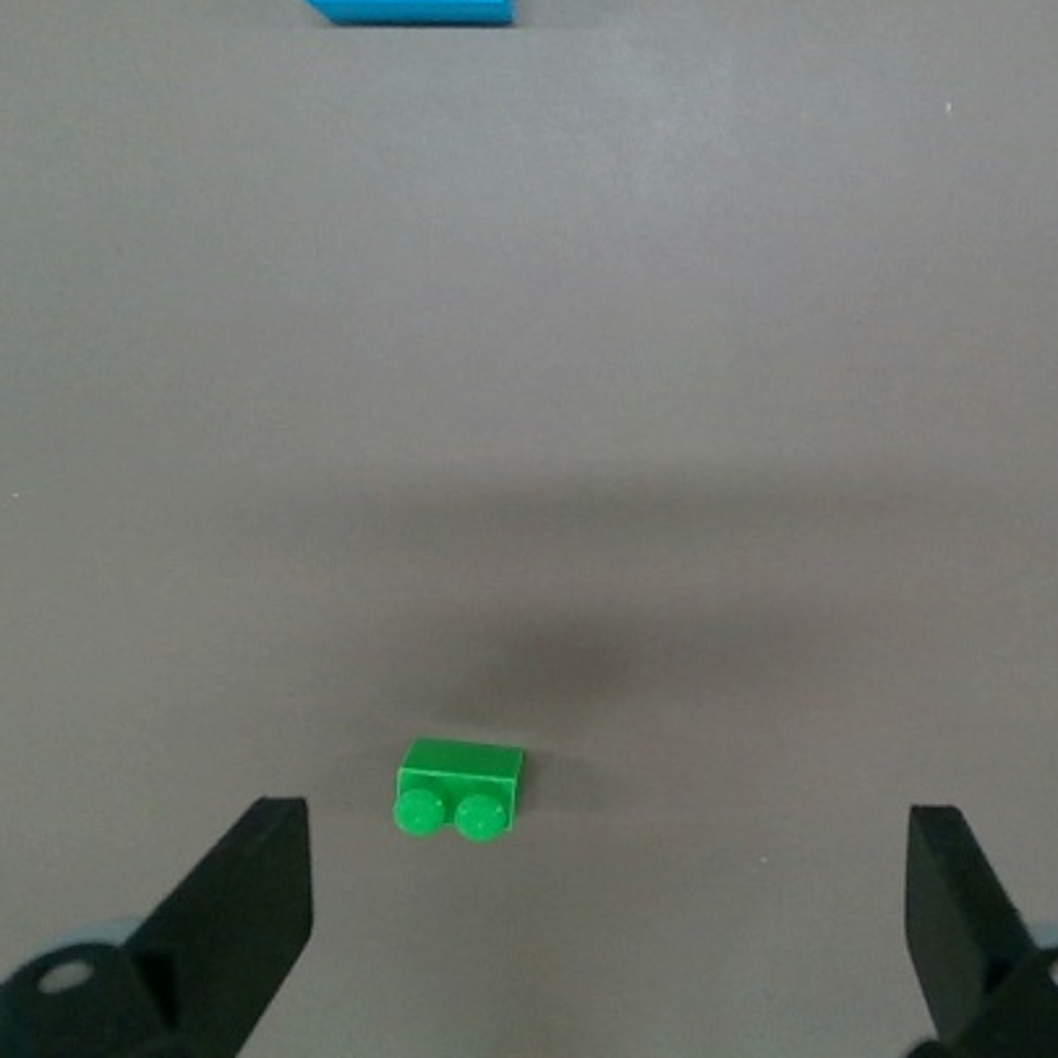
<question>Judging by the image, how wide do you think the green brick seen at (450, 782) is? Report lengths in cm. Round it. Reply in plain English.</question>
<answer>I'd say 6 cm.</answer>
